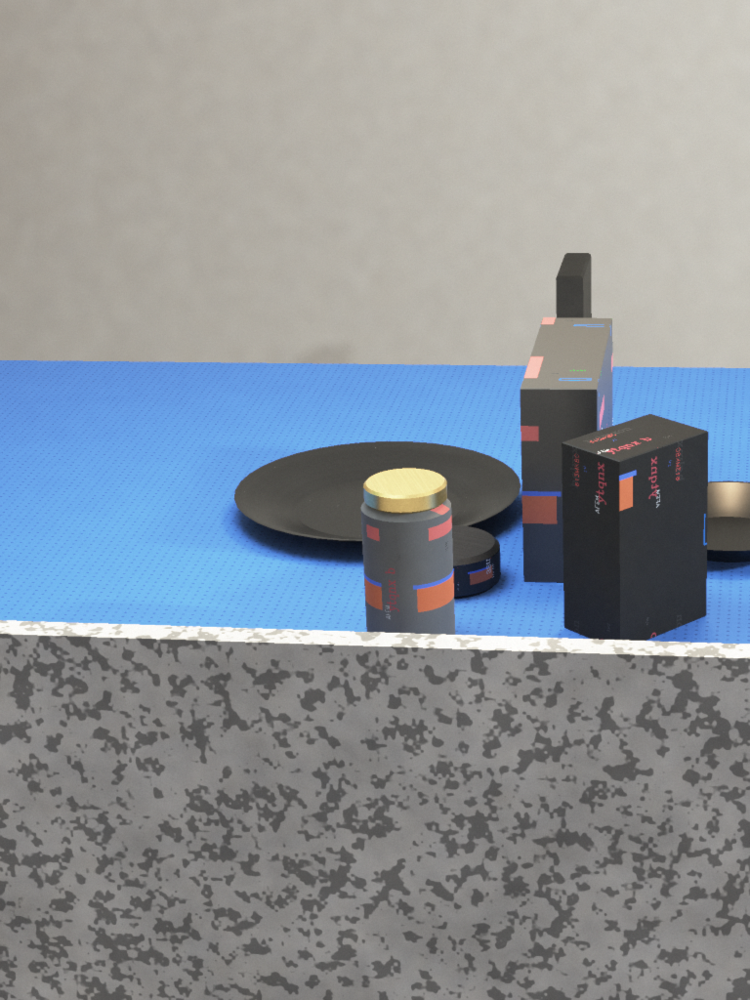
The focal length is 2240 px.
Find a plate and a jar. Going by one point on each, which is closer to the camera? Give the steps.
Plate: pixel (340, 473), depth: about 210.1 cm
Jar: pixel (408, 553), depth: about 168.8 cm
Depths: 168.8 < 210.1
Closer: jar
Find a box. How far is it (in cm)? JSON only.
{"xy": [553, 417], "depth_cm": 180.2}
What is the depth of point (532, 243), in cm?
449.2
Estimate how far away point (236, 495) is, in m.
2.02
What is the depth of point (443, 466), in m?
2.10
